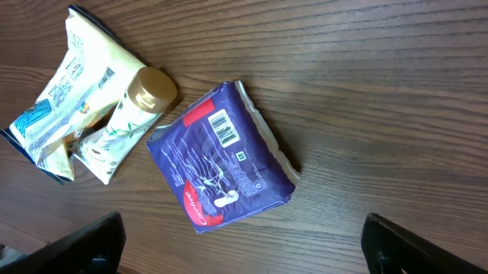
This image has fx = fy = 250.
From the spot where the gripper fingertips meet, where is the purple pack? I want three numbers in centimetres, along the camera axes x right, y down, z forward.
-1.0, 0.3, 14.4
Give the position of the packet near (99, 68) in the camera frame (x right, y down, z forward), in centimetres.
-16.9, -8.1, 29.2
